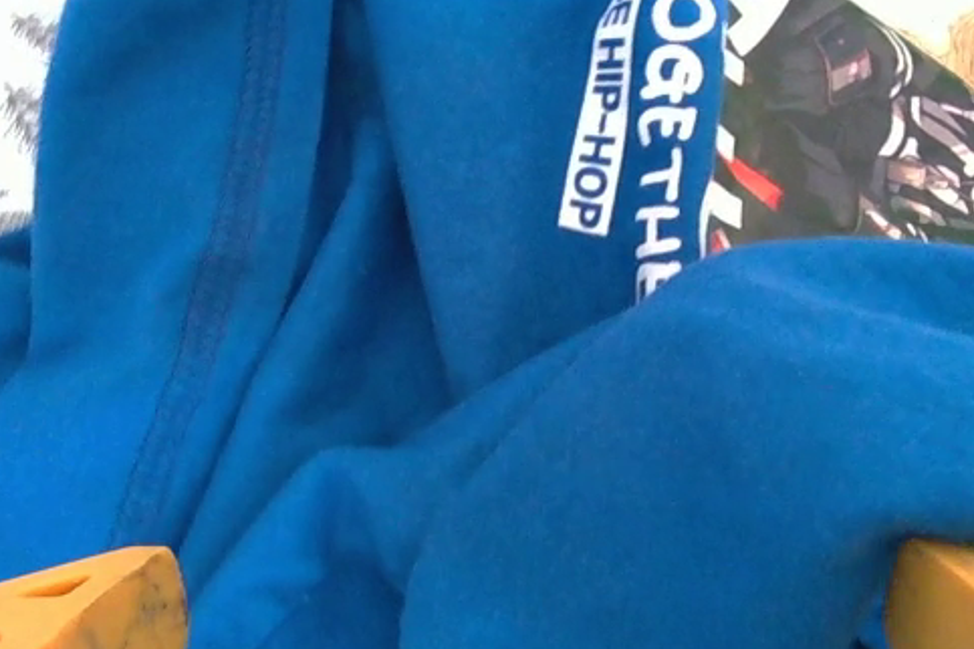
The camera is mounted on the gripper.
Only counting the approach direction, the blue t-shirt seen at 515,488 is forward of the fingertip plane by 2.5 centimeters.
